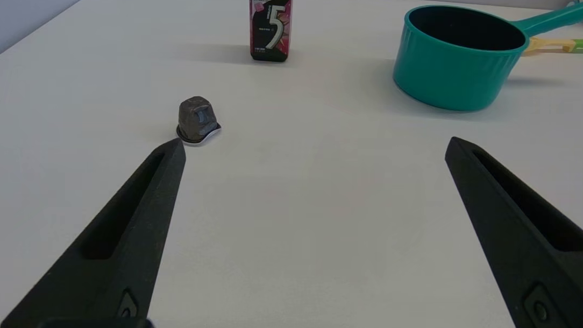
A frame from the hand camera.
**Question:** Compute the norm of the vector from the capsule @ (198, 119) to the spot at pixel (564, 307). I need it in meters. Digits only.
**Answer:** 0.248

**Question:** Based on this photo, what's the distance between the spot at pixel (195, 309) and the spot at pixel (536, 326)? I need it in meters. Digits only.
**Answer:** 0.153

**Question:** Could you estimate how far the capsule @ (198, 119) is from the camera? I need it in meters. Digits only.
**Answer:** 0.271

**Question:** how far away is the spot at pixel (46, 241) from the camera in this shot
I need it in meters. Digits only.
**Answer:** 0.205

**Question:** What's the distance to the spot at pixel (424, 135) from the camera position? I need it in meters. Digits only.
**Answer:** 0.305

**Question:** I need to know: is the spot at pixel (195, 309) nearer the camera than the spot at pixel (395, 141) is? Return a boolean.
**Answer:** true

